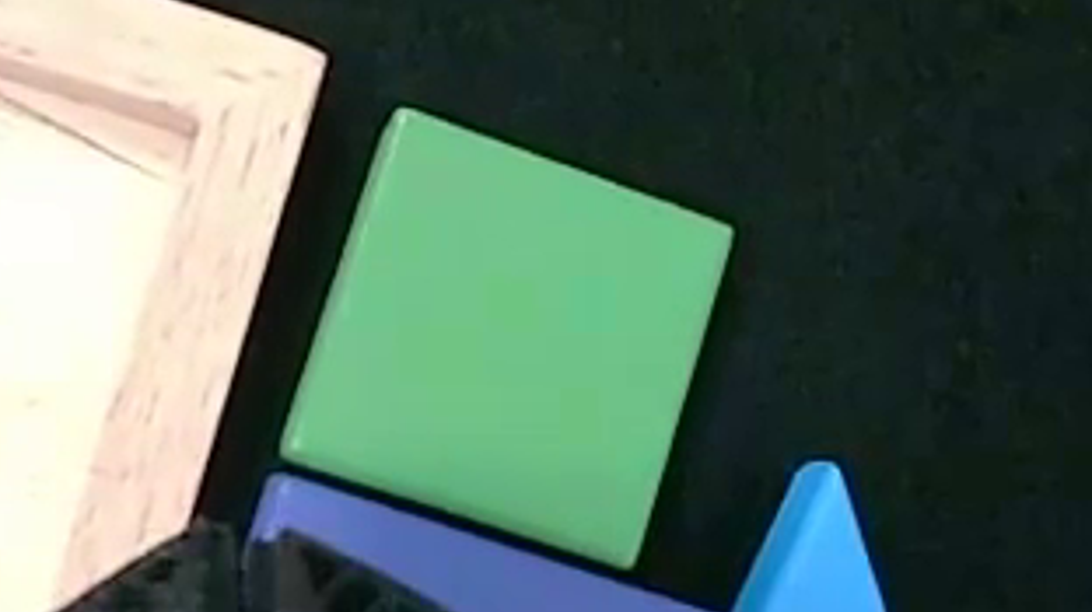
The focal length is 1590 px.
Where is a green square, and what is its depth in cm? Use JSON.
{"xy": [519, 302], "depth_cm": 15.1}
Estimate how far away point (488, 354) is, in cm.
15.0
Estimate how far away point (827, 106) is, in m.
0.166
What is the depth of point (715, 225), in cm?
15.4
